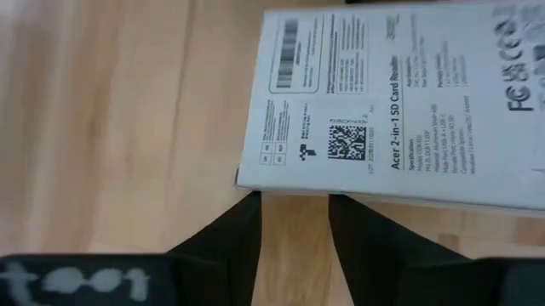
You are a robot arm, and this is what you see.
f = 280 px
Work out how far the white box at (400,101) is from the camera's viewpoint. Report lengths in meters. Roughly is fine. Number only.
0.10
Can you tell me which is farther away, pixel (446,200) or pixel (190,216)?
pixel (190,216)
Which is closer: pixel (445,93), pixel (212,207)?
pixel (445,93)
Can you tell how far pixel (290,178) is from the camera? Report lengths in meters. Roughly is fine. Number only.
0.10
For my depth test, please say which of pixel (370,215) and pixel (87,245) is the farther object.
pixel (87,245)
So how far is the white box at (400,101) from pixel (290,178)? Report lengths in meters. Roughly is fine. Number only.
0.05
